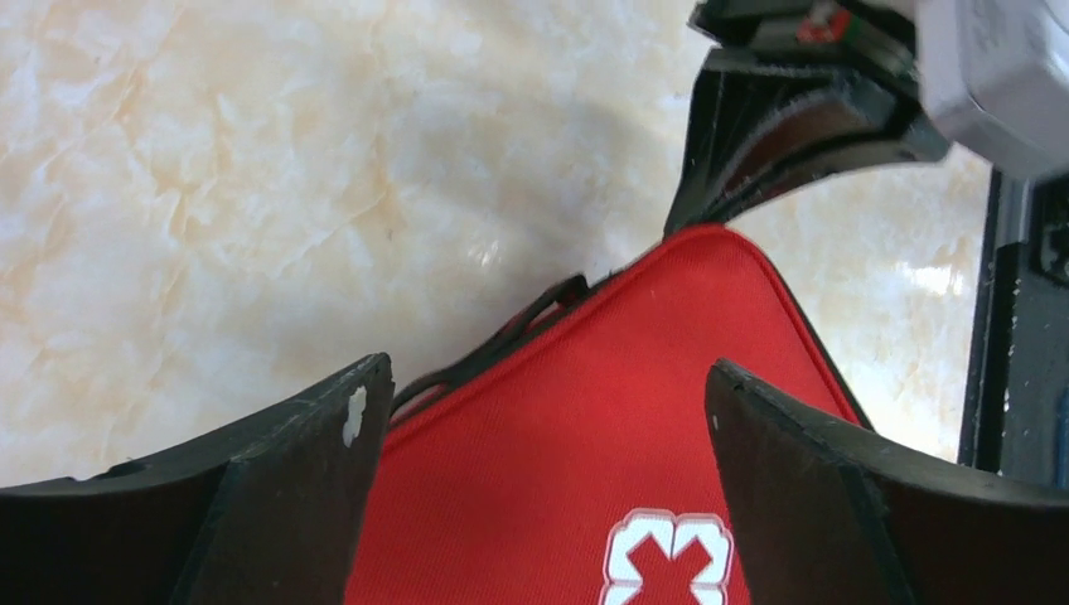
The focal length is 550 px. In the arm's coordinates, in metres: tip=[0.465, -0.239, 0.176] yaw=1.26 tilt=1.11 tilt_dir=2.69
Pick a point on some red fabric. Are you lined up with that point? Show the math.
Red fabric: pixel (551, 469)
Where the gripper would land if lowered straight down: (502, 386)
Offset right in the picture: about 0.020 m
Offset up in the picture: about -0.030 m
Picture right, in the arm's axes = (cos(yaw), sin(yaw)) = (cos(1.26), sin(1.26)) = (0.306, 0.952)
Picture up, in the arm's axes = (-sin(yaw), cos(yaw)) = (-0.952, 0.306)
Move = offset right * picture right + offset up * picture up = 0.020 * (0.306, 0.952) + (-0.030) * (-0.952, 0.306) = (0.035, 0.010) m
Target = tip + move = (0.465, -0.239) + (0.035, 0.010) = (0.500, -0.229) m
Length of the move = sqrt(0.035^2 + 0.010^2) = 0.036 m
Lined up (within 0.02 m)? 0.036 >= 0.02, so no
